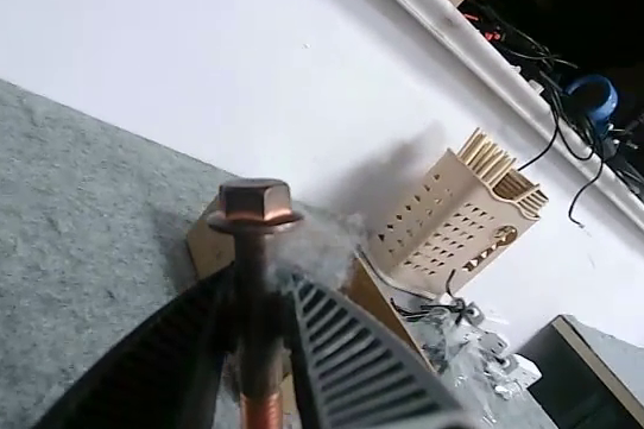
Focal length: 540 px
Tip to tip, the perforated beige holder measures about 18.1cm.
